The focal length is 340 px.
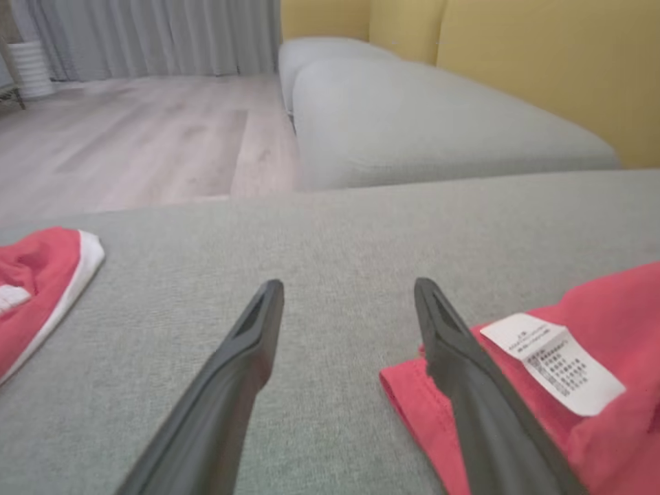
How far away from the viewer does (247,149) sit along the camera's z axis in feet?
5.068

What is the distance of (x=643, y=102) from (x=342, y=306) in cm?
76.4

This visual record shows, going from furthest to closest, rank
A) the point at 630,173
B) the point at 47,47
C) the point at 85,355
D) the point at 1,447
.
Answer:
the point at 47,47
the point at 630,173
the point at 85,355
the point at 1,447

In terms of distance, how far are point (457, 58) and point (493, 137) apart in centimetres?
88.3

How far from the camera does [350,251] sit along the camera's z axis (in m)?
0.256

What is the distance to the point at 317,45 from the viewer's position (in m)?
1.853

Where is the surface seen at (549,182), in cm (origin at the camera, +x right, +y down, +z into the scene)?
(24.7, -7.3, 36.6)

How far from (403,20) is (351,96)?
1.298 m

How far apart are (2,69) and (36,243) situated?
274.0 cm

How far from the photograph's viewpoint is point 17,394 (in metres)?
0.167

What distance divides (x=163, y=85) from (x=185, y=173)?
192.5cm

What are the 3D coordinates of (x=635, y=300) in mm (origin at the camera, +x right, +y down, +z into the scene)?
(173, 30, 176)

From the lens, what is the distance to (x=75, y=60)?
2.976 metres

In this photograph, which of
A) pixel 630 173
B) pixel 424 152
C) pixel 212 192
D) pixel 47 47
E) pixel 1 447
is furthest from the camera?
pixel 47 47

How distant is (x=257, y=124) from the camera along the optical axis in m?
1.866

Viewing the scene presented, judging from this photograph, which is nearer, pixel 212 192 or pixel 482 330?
pixel 482 330

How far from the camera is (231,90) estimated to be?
8.623 feet

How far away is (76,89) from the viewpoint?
275.8cm

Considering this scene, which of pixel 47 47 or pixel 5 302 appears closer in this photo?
pixel 5 302

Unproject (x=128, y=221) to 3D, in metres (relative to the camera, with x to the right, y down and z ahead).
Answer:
(-0.182, -0.023, 0.313)

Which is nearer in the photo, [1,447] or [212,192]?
[1,447]

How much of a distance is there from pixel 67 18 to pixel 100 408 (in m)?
3.868

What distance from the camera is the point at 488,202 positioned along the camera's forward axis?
31.9cm
